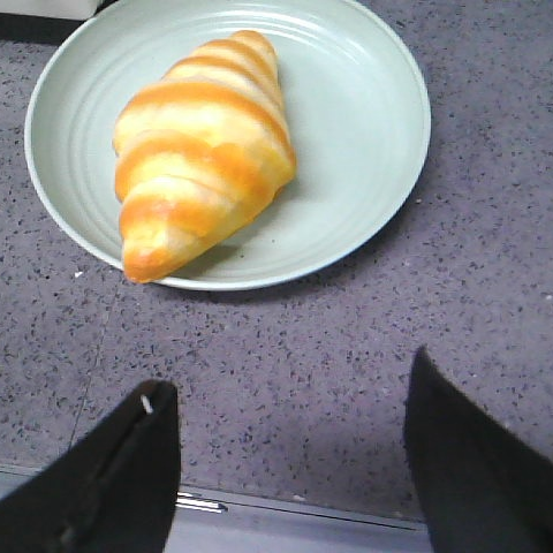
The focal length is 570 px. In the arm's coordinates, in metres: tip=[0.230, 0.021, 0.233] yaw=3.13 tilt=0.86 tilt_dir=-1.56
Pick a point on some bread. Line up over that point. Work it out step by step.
Bread: pixel (203, 143)
Spot straight below the gripper: (300, 494)
Offset right in the image ≈ -0.035 m
Offset up in the image ≈ 0.128 m
Image right, in the arm's axes = (cos(yaw), sin(yaw)) = (cos(3.13), sin(3.13)) = (-1.000, 0.012)
Image up, in the arm's axes = (-sin(yaw), cos(yaw)) = (-0.012, -1.000)
Move = offset right × image right + offset up × image up = -0.035 × (-1.000, 0.012) + 0.128 × (-0.012, -1.000) = (0.033, -0.128) m
New position = tip + move = (0.230, 0.021) + (0.033, -0.128) = (0.263, -0.107) m
Length of the move = √(0.033² + (-0.128)²) = 0.132 m
Lined up to begin with (within 0.02 m)? 0.132 ≥ 0.02, so no
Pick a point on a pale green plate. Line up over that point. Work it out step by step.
Pale green plate: pixel (351, 80)
Spot straight below the gripper: (300, 494)
Offset right in the image ≈ 0.035 m
Offset up in the image ≈ 0.212 m
Image right, in the arm's axes = (cos(yaw), sin(yaw)) = (cos(3.13), sin(3.13)) = (-1.000, 0.012)
Image up, in the arm's axes = (-sin(yaw), cos(yaw)) = (-0.012, -1.000)
Move = offset right × image right + offset up × image up = 0.035 × (-1.000, 0.012) + 0.212 × (-0.012, -1.000) = (-0.038, -0.212) m
New position = tip + move = (0.230, 0.021) + (-0.038, -0.212) = (0.192, -0.191) m
Length of the move = √((-0.038)² + (-0.212)²) = 0.215 m
Lined up to begin with (within 0.02 m)? 0.215 ≥ 0.02, so no
